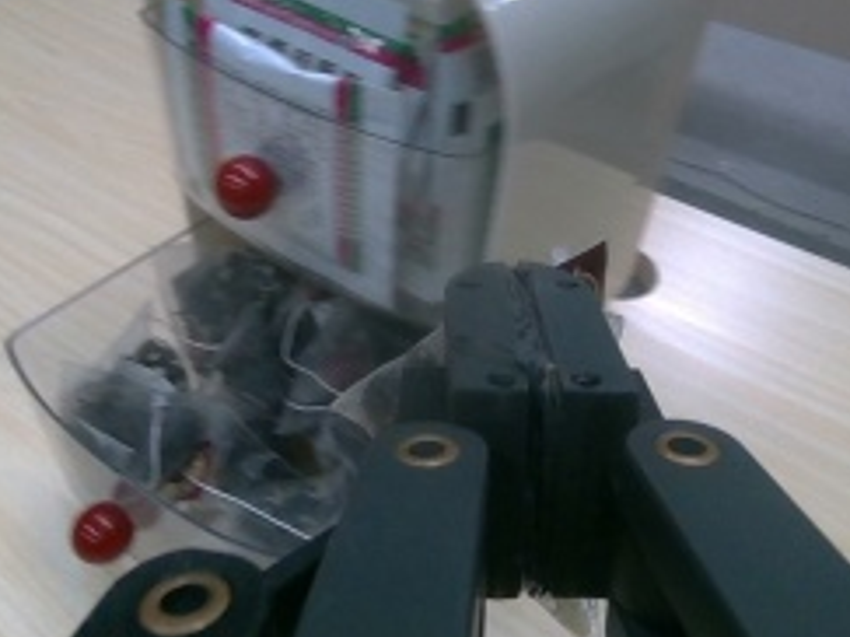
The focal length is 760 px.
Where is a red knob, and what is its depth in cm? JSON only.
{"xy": [246, 183], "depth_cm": 20.1}
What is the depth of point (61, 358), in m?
0.240
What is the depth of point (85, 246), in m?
0.389
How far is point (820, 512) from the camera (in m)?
0.303
